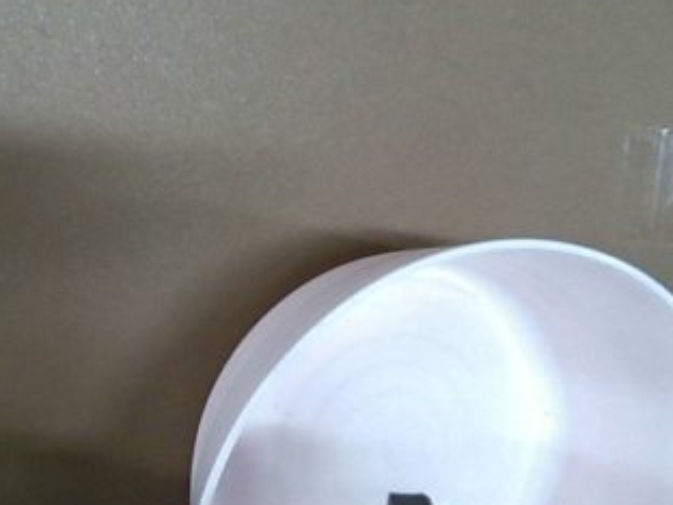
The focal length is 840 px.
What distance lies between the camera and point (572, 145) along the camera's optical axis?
0.209 m

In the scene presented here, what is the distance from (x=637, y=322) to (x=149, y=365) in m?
0.102

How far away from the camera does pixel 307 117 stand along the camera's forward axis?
18.2 cm

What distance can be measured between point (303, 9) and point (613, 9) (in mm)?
78

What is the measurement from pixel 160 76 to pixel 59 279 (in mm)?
47

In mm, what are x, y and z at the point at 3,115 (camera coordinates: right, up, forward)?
(-66, 27, 157)

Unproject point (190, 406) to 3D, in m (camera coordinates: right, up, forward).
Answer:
(-0.033, -0.034, 0.186)

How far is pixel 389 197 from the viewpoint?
193mm

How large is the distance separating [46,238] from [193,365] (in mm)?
43

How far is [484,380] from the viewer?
209mm

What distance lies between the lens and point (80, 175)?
165 mm

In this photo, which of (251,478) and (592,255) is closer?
(592,255)

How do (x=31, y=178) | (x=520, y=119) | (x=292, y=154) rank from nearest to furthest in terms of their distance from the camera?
1. (x=31, y=178)
2. (x=292, y=154)
3. (x=520, y=119)

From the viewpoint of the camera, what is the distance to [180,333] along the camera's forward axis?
18.1cm

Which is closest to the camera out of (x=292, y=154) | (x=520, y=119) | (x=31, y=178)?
(x=31, y=178)

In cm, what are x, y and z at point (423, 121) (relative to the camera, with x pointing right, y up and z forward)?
(1.9, 3.0, 19.3)

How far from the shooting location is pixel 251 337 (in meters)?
0.185

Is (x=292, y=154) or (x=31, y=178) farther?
(x=292, y=154)

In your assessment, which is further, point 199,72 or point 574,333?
point 574,333

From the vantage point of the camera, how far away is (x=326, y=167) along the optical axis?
0.186 meters

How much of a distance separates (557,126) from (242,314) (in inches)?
3.43

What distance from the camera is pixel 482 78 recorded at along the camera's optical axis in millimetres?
196

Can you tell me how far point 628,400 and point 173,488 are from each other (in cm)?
10.3
